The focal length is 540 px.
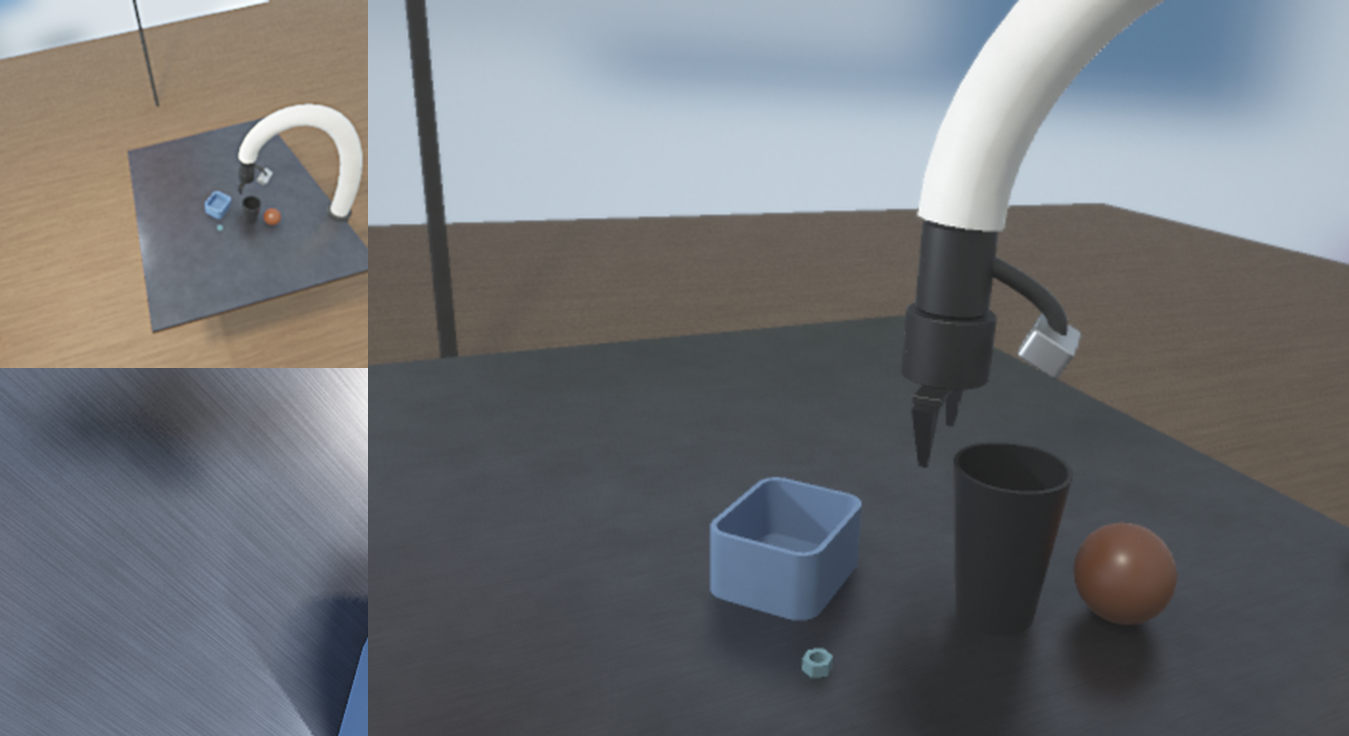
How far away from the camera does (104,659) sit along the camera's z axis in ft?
0.613

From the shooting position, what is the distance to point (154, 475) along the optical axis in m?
0.156

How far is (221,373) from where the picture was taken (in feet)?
0.473

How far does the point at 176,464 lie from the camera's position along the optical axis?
0.509 ft

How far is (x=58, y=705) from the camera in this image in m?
0.195
